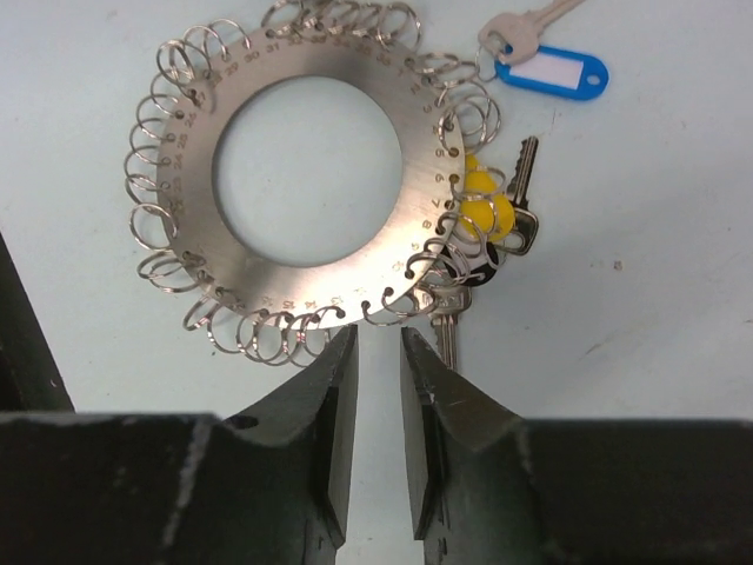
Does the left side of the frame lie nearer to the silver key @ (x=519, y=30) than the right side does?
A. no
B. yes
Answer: A.
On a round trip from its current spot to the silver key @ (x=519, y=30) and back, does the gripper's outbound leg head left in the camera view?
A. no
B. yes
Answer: A.
